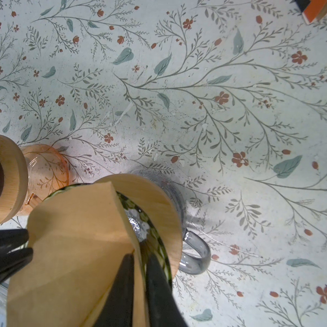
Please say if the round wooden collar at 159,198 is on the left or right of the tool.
Confirmed: right.
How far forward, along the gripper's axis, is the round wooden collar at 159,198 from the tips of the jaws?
6 centimeters.
